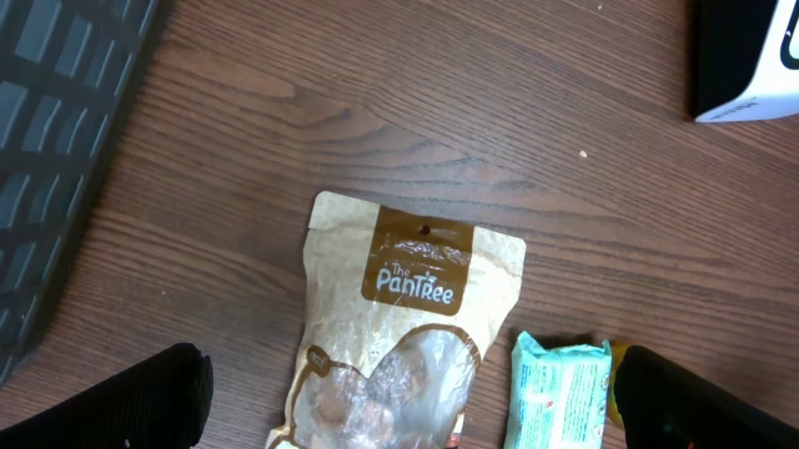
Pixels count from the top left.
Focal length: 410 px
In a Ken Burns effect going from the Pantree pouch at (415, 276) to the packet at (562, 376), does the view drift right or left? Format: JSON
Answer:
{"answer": "right"}
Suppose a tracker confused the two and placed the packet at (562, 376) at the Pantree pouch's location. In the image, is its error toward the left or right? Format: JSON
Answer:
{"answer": "left"}
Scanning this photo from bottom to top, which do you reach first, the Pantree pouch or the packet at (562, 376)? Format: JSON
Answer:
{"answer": "the packet"}
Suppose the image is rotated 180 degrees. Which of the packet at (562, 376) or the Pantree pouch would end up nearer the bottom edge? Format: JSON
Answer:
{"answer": "the Pantree pouch"}
